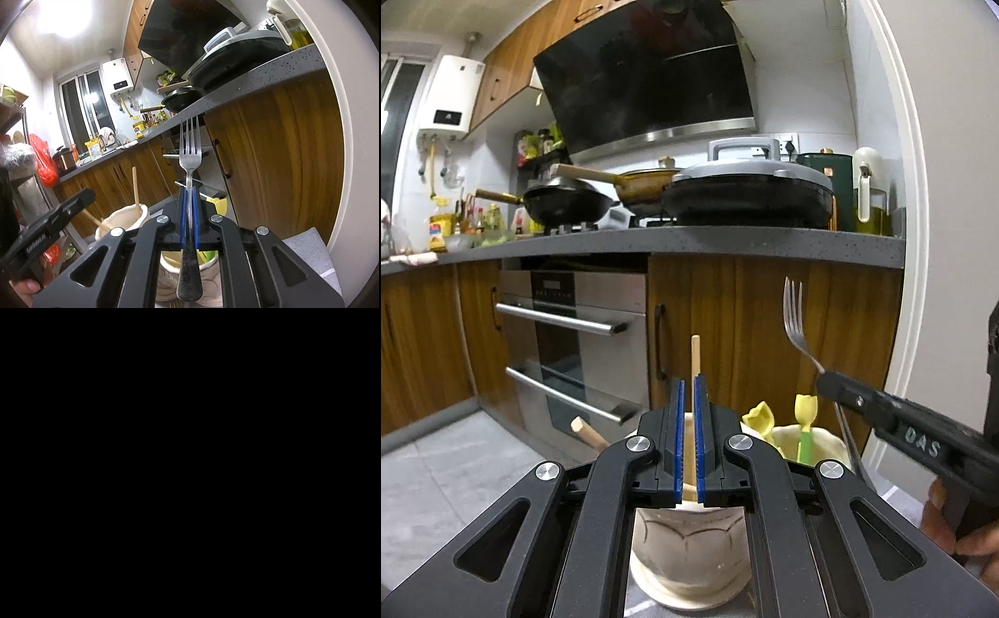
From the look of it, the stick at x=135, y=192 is 7 inches from the camera.
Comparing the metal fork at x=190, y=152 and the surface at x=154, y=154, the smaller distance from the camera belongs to the metal fork at x=190, y=152.
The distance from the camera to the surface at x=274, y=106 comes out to 10 inches.
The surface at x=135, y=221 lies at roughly 7 inches from the camera.
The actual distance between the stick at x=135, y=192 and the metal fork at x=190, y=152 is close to 4 inches.
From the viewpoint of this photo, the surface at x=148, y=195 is 58 inches away.
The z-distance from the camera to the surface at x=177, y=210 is 4 inches.
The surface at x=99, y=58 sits 62 inches from the camera.
